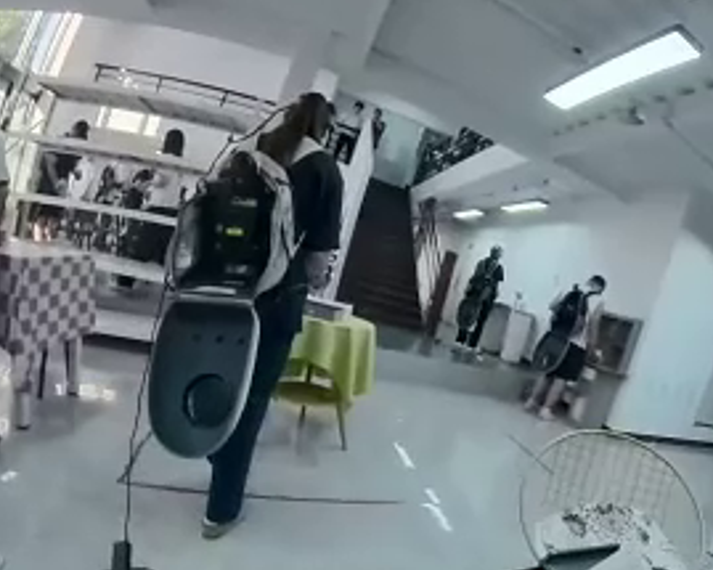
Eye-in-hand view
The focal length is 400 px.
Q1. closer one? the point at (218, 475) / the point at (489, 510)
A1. It looks like the point at (218, 475) is nearer.

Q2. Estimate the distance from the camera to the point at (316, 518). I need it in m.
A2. About 1.52 meters from the camera.

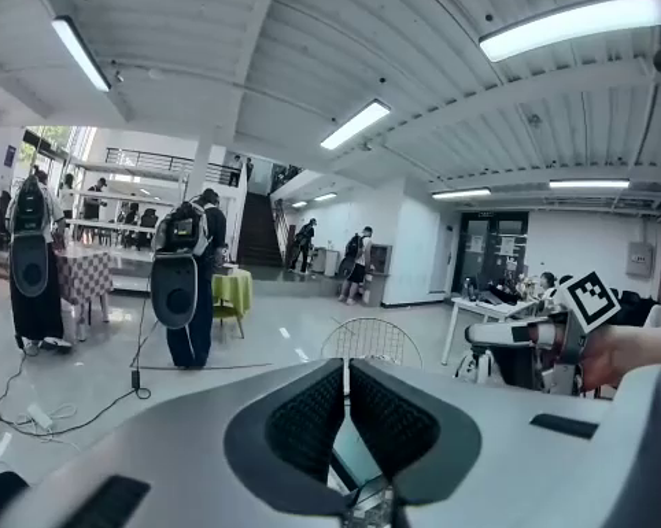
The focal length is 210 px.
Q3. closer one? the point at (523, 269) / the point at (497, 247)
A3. It looks like the point at (523, 269) is nearer.

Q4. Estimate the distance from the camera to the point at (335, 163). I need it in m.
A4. About 3.82 meters from the camera.

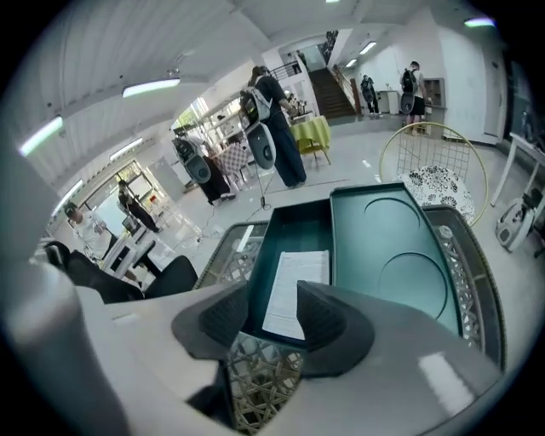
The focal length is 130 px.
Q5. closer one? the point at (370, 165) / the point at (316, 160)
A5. It looks like the point at (370, 165) is nearer.

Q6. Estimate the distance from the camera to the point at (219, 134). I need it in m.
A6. About 3.19 meters from the camera.

